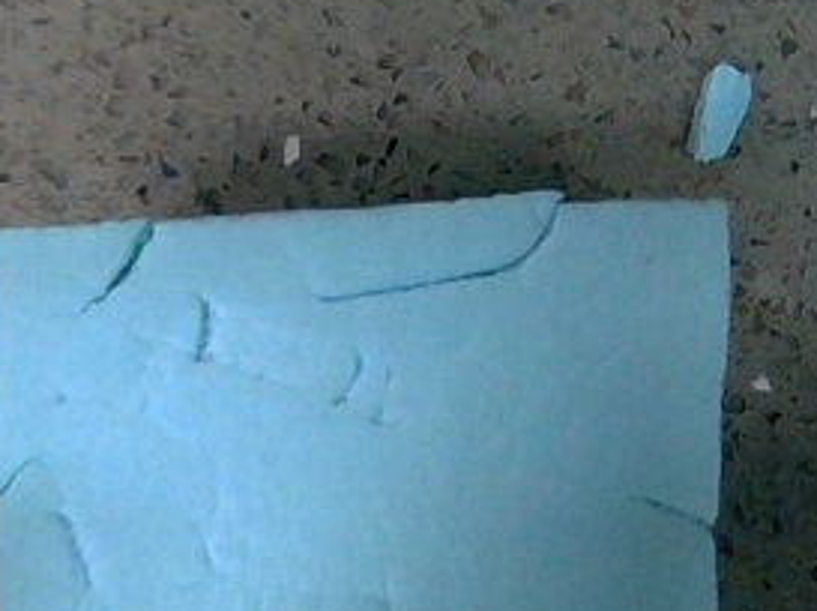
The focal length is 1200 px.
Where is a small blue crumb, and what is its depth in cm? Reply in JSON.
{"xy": [722, 112], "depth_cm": 13.3}
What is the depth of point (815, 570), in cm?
13.6
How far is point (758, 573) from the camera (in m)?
0.137
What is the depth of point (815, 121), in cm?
13.2
